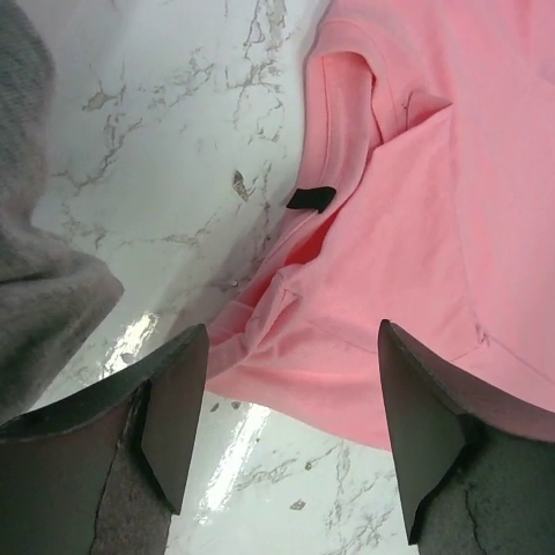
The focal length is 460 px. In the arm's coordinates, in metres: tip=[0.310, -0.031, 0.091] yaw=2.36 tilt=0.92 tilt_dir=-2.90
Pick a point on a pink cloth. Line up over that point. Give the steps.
Pink cloth: pixel (486, 224)
Where the gripper would land: (196, 300)
Error right in the image ≈ 0.224 m
Error up in the image ≈ 0.034 m
Image right, in the arm's axes = (cos(yaw), sin(yaw)) = (cos(2.36), sin(2.36)) = (-0.710, 0.704)
Image up, in the arm's axes = (-sin(yaw), cos(yaw)) = (-0.704, -0.710)
Move = error right × image right + error up × image up = 0.224 × (-0.710, 0.704) + 0.034 × (-0.704, -0.710) = (-0.183, 0.134) m
Target = tip + move = (0.310, -0.031) + (-0.183, 0.134) = (0.127, 0.103) m
Length of the move = √((-0.183)² + 0.134²) = 0.227 m
Already lined up (within 0.02 m)? 0.227 ≥ 0.02, so no
